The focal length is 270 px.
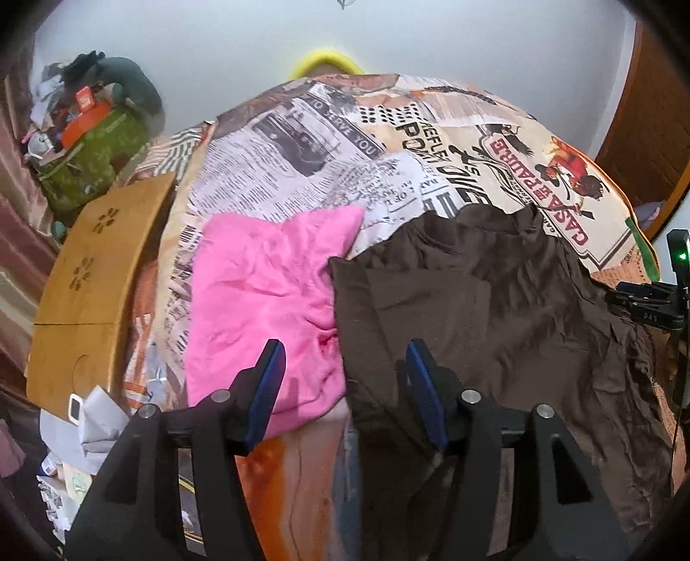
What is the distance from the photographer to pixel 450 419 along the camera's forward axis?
0.224 feet

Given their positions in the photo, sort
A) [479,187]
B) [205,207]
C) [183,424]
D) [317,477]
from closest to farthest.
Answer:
[183,424], [317,477], [479,187], [205,207]

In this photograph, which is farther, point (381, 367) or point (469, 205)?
point (469, 205)

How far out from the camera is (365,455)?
0.12 m

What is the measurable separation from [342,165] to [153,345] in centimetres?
38.8

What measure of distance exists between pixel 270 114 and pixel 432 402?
0.52 metres

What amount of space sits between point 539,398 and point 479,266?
0.11 metres

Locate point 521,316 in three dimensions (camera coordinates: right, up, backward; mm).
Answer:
(144, -32, -182)

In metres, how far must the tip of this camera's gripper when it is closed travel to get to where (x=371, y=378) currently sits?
0.03

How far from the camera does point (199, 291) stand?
219 mm

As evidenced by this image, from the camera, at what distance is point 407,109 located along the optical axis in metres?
0.42

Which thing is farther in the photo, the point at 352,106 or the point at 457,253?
the point at 352,106

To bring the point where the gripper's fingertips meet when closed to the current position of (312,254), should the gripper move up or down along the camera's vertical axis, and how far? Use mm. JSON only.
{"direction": "up", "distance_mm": 56}

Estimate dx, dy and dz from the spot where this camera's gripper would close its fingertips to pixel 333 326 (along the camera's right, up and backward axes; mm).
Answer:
(-10, -1, -67)

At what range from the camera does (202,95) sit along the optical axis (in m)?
0.94

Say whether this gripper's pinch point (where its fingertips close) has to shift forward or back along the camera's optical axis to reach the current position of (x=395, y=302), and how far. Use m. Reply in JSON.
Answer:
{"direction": "forward", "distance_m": 0.048}

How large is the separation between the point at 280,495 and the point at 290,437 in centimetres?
4.7

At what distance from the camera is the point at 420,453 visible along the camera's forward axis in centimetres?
11.4

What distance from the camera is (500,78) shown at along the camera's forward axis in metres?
0.98

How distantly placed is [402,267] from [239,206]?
25.3cm

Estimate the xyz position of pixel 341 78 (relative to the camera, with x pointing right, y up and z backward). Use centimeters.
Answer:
(-0.9, 43.5, -45.8)

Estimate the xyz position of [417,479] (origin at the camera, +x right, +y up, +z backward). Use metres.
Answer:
(0.037, -0.105, -0.106)

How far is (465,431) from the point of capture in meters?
0.06

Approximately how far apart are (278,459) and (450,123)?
1.844 ft

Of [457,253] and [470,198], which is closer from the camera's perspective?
[457,253]

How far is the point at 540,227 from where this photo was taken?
8.85 inches

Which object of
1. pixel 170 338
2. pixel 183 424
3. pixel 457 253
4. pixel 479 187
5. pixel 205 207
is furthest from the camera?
pixel 205 207
